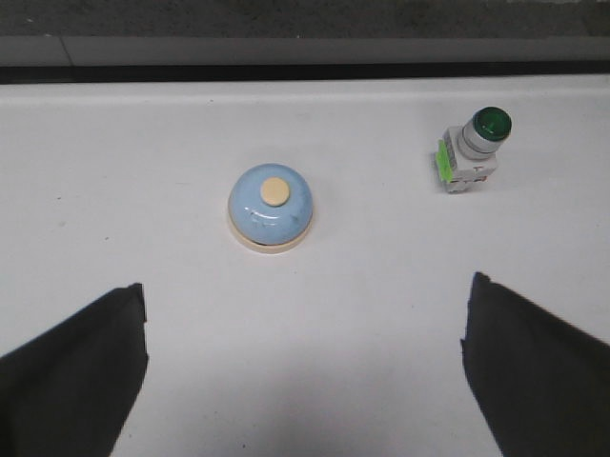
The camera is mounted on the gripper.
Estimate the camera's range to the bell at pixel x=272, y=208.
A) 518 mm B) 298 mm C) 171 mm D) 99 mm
B) 298 mm

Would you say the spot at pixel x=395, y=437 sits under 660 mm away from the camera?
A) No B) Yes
B) Yes

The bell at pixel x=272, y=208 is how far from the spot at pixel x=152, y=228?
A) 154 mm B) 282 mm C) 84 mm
C) 84 mm

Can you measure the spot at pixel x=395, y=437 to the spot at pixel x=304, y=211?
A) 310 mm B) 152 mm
B) 152 mm

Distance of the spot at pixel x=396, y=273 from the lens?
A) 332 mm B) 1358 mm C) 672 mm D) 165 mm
A) 332 mm

